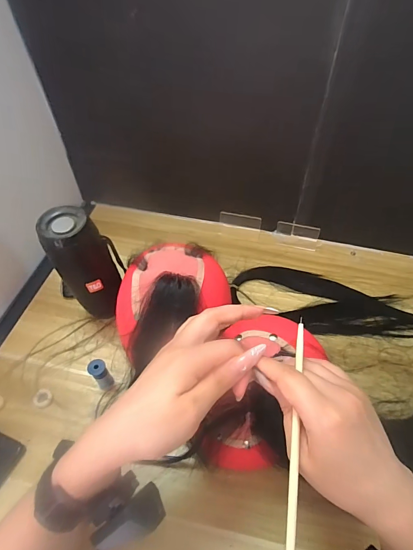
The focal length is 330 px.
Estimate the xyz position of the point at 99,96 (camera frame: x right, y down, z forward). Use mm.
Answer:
(-169, -286, 580)

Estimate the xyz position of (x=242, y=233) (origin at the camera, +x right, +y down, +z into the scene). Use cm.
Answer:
(7.2, -8.0, 66.0)

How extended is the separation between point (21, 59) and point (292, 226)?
493 millimetres

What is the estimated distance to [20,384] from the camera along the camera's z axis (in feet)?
1.548

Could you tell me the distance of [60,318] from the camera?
54.5cm

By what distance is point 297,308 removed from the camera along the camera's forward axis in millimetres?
539

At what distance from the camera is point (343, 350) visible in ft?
1.610

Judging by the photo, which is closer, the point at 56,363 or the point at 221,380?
the point at 221,380

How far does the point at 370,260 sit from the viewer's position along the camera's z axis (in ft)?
2.025

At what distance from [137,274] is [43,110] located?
342 millimetres

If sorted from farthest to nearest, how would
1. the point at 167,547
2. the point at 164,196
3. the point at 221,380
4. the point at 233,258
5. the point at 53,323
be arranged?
the point at 164,196
the point at 233,258
the point at 53,323
the point at 167,547
the point at 221,380

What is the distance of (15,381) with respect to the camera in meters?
0.475

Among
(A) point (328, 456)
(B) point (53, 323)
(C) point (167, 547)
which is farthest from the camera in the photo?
(B) point (53, 323)

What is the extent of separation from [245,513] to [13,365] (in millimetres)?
373

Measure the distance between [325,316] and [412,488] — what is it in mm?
331

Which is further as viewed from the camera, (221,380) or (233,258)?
(233,258)

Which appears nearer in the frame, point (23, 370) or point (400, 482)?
point (400, 482)

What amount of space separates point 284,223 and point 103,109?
0.368m

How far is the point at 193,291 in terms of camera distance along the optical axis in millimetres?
422

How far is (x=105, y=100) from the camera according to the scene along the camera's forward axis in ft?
1.918

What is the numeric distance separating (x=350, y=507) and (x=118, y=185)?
0.632 meters

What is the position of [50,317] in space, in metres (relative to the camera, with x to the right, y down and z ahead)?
(-0.246, 0.070, 0.547)

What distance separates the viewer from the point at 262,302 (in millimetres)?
555
